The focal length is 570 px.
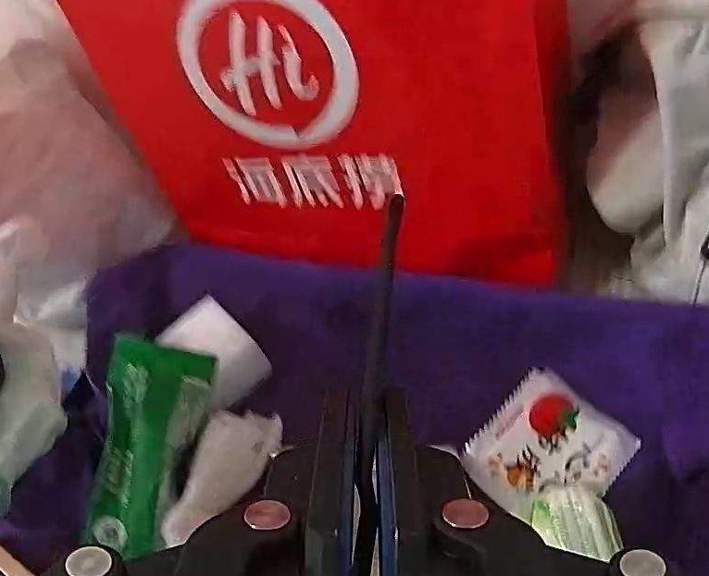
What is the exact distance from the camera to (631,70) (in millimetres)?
236

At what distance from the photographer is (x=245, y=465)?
26.0cm

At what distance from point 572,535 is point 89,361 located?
26.9 centimetres

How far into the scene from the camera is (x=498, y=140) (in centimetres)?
22.3

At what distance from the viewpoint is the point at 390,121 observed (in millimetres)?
231

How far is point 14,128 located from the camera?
28.8cm

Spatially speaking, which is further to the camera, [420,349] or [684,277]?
[420,349]

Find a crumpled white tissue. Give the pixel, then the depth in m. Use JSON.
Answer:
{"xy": [224, 460], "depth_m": 0.260}

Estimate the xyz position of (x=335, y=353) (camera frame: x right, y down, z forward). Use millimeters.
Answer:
(-10, 35, 304)

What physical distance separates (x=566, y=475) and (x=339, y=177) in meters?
0.171

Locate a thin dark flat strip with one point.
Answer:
(375, 335)

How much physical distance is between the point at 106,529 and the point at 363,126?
229 mm

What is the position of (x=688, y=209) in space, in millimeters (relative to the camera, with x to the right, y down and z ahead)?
(150, -34, 224)

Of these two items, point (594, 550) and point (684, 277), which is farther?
point (684, 277)

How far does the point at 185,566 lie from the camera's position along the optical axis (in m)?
0.067

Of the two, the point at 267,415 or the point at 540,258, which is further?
the point at 267,415

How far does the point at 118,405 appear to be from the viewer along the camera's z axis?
27.1 cm

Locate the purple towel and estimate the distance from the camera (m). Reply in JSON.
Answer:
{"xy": [631, 359], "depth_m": 0.240}

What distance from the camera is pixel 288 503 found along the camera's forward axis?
0.277 feet

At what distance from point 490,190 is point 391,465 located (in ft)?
0.575

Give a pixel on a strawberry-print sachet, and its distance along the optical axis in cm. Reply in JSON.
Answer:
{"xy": [548, 437], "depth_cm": 23.5}

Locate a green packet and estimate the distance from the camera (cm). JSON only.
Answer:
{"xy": [141, 442], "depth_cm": 26.1}
